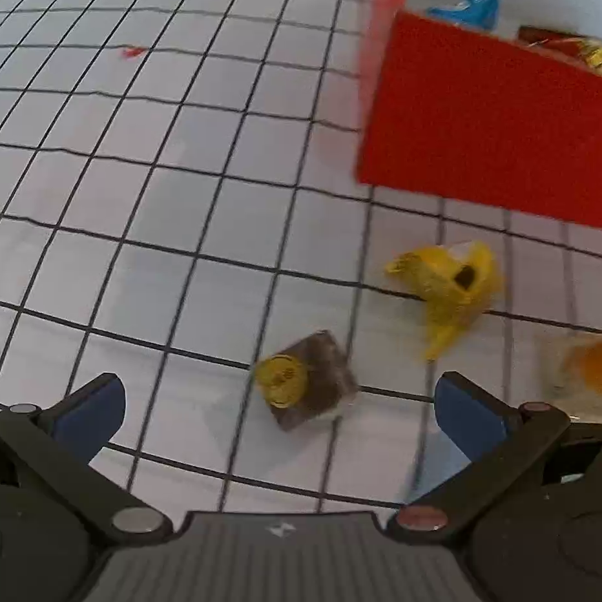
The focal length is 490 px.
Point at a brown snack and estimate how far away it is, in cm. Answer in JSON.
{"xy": [305, 380], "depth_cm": 17.5}
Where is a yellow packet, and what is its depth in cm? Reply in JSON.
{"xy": [459, 281], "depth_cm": 18.1}
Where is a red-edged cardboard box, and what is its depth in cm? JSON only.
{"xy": [473, 115], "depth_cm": 18.6}
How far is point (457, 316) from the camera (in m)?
0.182
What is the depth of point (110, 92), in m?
0.277
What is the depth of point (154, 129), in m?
0.262
